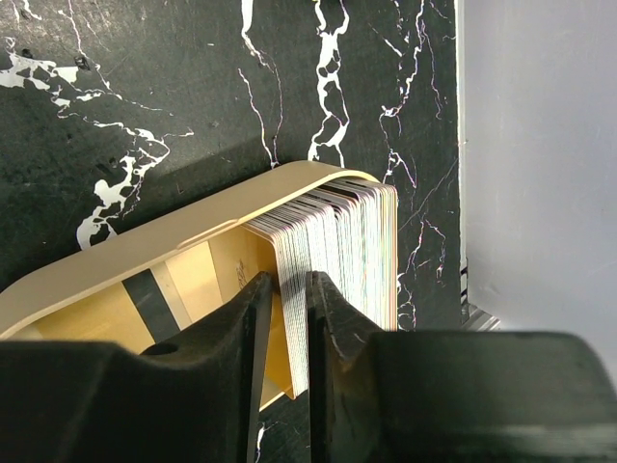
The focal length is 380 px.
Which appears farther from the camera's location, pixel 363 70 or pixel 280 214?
pixel 363 70

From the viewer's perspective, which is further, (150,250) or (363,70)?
(363,70)

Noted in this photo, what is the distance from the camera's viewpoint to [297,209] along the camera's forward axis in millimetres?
152

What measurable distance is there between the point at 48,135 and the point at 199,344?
113 mm

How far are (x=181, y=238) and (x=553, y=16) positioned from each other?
266mm

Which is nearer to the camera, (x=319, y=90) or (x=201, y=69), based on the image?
(x=201, y=69)

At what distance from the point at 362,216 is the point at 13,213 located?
0.134m

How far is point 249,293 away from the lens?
11.4 cm

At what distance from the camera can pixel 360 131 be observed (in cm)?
22.5

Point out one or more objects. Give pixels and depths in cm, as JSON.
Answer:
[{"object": "beige tray", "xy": [146, 251], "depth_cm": 13.5}]

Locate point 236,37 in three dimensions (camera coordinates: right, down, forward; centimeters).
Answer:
(-3.2, -8.8, 16.7)

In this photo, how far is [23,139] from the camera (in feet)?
0.440

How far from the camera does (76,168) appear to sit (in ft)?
0.479

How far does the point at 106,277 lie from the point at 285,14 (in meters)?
0.140

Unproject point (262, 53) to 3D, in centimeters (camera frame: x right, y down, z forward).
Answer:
(-2.2, -8.5, 17.6)

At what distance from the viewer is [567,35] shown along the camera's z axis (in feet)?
0.782

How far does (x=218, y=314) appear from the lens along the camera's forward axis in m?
0.096

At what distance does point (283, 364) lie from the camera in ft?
0.550
